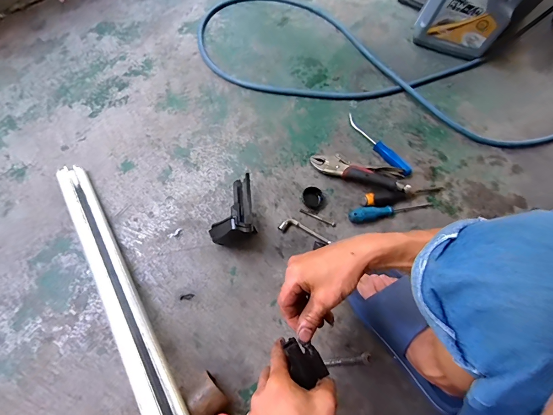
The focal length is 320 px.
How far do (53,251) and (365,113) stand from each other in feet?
2.43

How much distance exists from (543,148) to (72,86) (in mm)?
1196

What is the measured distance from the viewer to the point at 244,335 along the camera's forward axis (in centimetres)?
56.0

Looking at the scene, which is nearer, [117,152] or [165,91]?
[117,152]

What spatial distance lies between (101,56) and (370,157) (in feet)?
2.52

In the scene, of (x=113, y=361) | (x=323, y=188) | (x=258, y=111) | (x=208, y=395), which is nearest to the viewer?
(x=208, y=395)

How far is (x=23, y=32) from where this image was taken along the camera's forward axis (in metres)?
0.92

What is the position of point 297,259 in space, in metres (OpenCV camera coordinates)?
(0.026, 0.063, 0.390)

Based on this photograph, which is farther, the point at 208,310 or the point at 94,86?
the point at 94,86

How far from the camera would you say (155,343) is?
489mm

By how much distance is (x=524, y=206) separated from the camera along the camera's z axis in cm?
72.2

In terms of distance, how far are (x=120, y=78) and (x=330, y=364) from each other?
83.2cm

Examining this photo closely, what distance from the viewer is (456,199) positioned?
710 millimetres

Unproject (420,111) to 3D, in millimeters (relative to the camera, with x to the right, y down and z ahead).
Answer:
(365, -244, 805)

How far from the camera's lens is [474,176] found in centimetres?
74.4

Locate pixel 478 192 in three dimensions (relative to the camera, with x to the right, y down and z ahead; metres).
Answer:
(0.459, -0.034, 0.722)

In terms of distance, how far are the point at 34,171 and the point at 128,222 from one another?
265mm

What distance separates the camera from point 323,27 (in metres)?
0.91

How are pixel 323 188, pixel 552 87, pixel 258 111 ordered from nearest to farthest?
pixel 323 188
pixel 258 111
pixel 552 87

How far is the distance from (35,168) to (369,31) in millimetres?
931

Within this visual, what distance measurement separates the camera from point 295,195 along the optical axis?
68.5cm

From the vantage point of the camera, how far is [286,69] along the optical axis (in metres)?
0.83

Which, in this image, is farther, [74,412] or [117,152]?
[117,152]
